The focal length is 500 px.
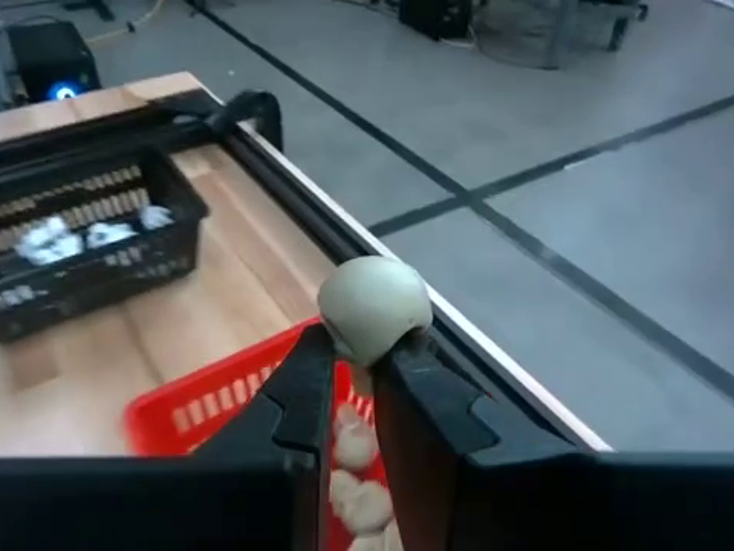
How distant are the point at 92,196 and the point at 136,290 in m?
0.094

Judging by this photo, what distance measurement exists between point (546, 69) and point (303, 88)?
4.511 ft

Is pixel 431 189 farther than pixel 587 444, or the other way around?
pixel 431 189

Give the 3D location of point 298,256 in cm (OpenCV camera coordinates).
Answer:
(-5.0, -1.4, 35.7)

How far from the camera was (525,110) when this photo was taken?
2483 millimetres

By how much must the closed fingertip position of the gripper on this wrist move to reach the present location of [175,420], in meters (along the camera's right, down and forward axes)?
(-0.082, 0.044, 0.098)

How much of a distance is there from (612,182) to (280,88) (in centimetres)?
163.1

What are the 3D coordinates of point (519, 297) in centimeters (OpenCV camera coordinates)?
(44.9, 6.6, 154.8)

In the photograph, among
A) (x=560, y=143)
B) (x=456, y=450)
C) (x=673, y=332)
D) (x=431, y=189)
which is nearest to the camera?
(x=456, y=450)

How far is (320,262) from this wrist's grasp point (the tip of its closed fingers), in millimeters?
248

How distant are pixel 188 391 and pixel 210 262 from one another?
6.15 inches

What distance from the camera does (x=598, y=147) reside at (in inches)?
89.30

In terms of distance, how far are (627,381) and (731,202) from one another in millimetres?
1100

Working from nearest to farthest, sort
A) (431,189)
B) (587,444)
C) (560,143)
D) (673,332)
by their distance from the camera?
(587,444), (673,332), (431,189), (560,143)

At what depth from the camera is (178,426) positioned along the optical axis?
209mm

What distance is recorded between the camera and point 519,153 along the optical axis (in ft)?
7.158

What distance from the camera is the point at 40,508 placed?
0.033m

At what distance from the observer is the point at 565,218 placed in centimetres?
186.7

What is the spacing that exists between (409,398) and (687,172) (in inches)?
97.45

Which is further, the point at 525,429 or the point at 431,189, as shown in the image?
the point at 431,189

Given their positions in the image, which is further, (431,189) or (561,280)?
(431,189)

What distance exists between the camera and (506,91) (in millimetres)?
2643

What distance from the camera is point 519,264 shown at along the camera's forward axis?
65.42 inches

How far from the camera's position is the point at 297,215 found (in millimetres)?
385

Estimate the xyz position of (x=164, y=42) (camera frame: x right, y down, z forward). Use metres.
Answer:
(-1.275, -1.469, 3.013)

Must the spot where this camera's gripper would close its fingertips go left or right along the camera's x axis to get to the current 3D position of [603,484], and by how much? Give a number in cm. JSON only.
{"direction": "right", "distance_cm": 1.8}

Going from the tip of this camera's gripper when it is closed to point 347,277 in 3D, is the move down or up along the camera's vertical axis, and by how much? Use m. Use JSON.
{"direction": "up", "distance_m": 0.018}
